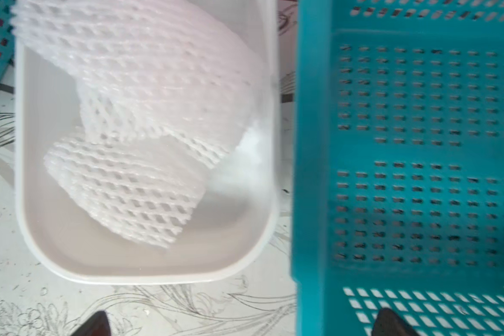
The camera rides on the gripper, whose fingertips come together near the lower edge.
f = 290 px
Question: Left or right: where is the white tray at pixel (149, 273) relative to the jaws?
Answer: left

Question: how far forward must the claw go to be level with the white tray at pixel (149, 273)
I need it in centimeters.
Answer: 6.5 centimeters

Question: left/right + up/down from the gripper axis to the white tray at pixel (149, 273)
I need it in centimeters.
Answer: left: 5.7 centimeters, down: 4.5 centimeters

